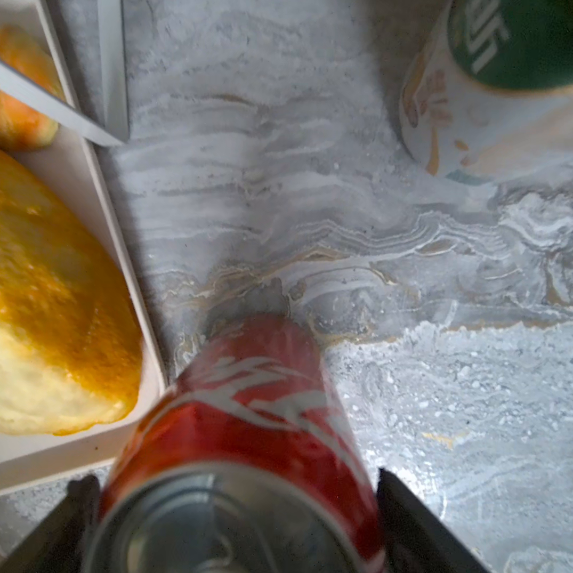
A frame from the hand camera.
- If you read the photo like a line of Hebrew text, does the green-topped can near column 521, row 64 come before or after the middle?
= before
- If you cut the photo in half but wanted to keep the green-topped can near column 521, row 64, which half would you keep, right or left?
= right
